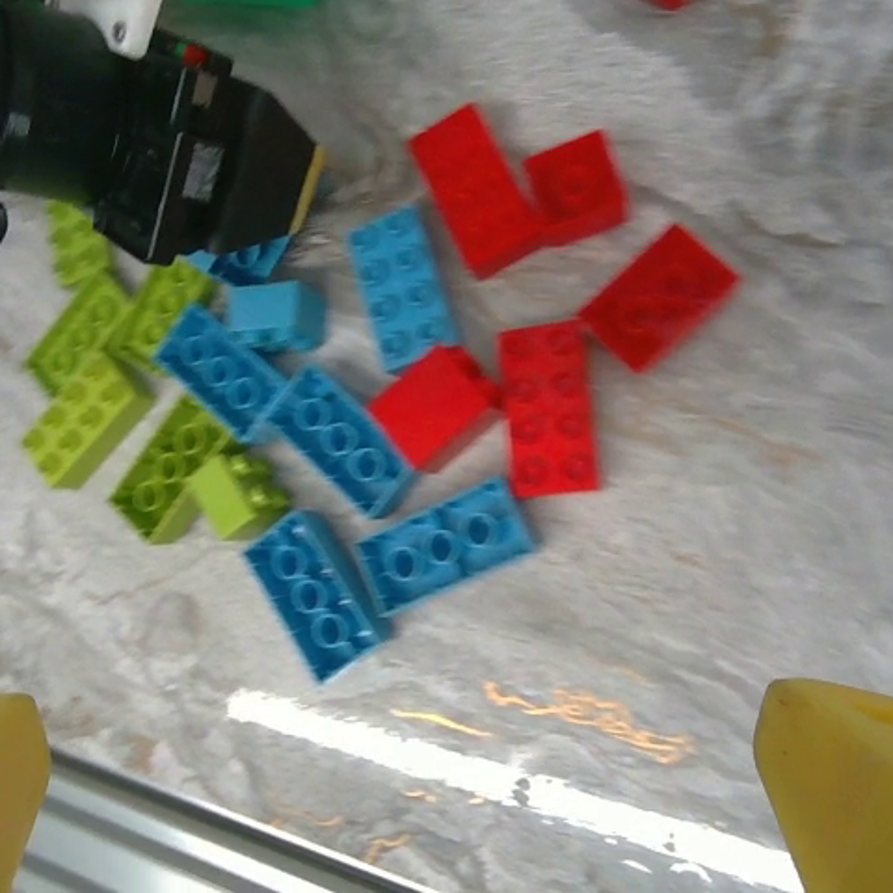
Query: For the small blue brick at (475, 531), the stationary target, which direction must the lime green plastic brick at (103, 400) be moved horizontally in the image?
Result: Right.
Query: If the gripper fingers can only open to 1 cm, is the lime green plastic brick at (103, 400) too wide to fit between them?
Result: Yep.
